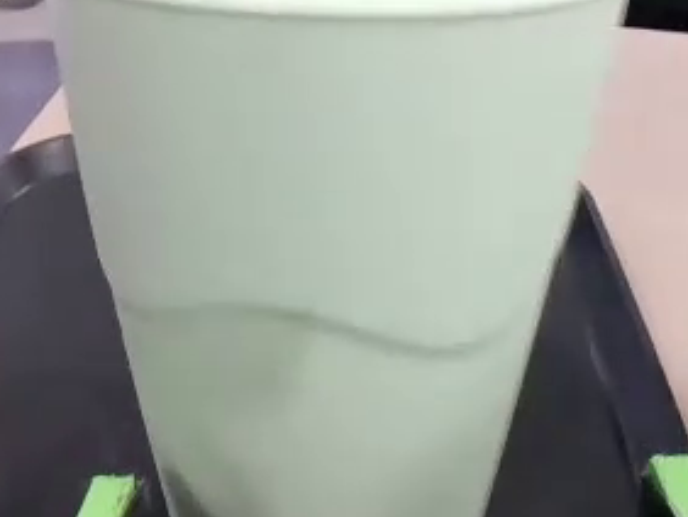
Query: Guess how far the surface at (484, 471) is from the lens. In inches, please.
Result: About 6.2 inches.
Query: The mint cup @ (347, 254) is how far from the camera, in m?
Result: About 0.109 meters.
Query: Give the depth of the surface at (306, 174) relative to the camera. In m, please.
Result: About 0.101 meters.
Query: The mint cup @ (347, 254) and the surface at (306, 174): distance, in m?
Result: About 0.013 meters.
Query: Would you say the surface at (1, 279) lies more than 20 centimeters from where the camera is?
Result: Yes.
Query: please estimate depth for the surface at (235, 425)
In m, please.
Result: About 0.131 meters.
